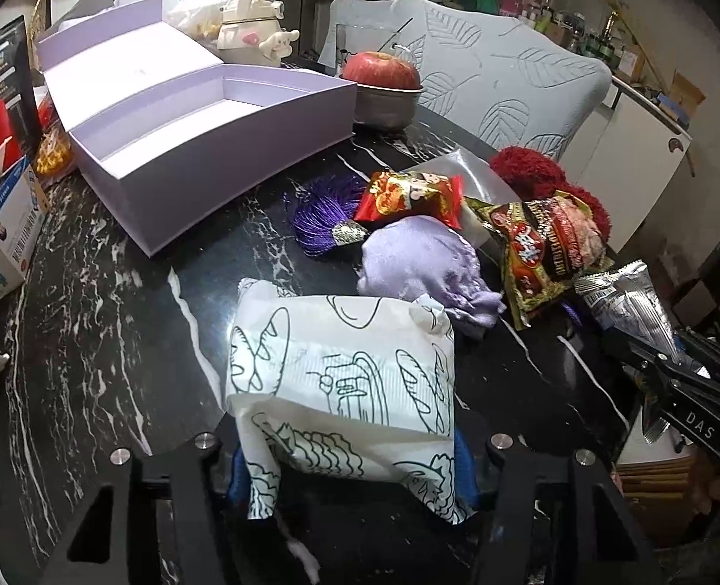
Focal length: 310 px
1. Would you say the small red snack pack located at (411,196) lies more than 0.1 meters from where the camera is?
Yes.
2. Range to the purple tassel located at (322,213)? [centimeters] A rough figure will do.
Roughly 18 centimeters from the viewpoint.
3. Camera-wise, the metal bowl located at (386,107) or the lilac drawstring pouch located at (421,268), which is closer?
The lilac drawstring pouch is the nearer one.
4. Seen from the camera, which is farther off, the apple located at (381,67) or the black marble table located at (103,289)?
The apple is the more distant one.
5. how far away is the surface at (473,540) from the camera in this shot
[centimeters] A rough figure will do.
It's 9 centimeters away.
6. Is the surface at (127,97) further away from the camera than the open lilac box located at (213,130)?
Yes.
